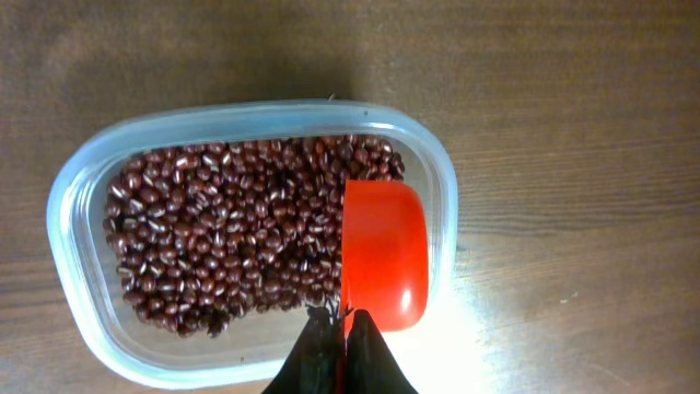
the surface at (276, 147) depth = 15.8 cm
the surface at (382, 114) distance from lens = 14.0 cm
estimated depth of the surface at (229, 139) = 13.5 cm
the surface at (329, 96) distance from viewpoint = 20.6 cm
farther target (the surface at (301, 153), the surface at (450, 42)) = the surface at (450, 42)
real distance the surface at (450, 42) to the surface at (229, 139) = 15.0 cm
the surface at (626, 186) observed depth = 27.6 cm
